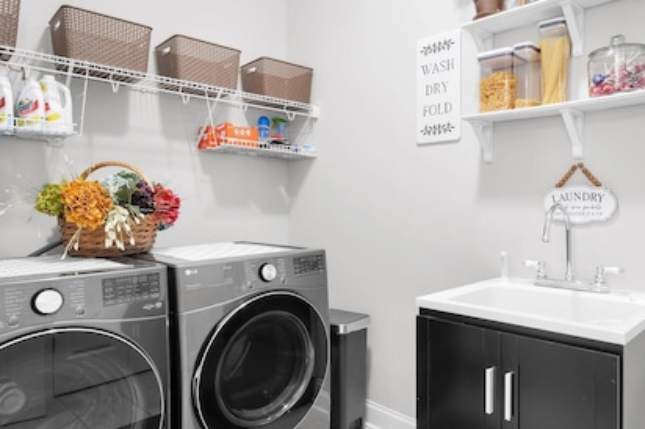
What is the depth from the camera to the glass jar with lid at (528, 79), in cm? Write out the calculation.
Opposite edges: (526, 42), (528, 107)
Actual size across the view: about 25.1 cm
Size in the image = sqrt((528 - 526)^2 + (107 - 42)^2) = 65 px
Focal length: about 470 px
Depth = focal length * actual size / size in the image = 470 * 25.1 / 65 = 181.5 cm
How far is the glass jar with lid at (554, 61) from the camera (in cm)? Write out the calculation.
Opposite edges: (554, 18), (557, 103)
Actual size across the view: about 31.8 cm
Size in the image = sqrt((557 - 554)^2 + (103 - 18)^2) = 85 px
Depth = focal length * actual size / size in the image = 470 * 31.8 / 85 = 175.8 cm
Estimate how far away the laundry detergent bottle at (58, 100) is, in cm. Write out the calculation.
Opposite edges: (53, 75), (61, 134)
Actual size across the view: about 21.9 cm
Size in the image = sqrt((61 - 53)^2 + (134 - 75)^2) = 60 px
Depth = focal length * actual size / size in the image = 470 * 21.9 / 60 = 171.6 cm
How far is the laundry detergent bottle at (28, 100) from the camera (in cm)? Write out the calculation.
Opposite edges: (27, 68), (30, 131)
Actual size across the view: about 22.8 cm
Size in the image = sqrt((30 - 27)^2 + (131 - 68)^2) = 63 px
Depth = focal length * actual size / size in the image = 470 * 22.8 / 63 = 170.1 cm
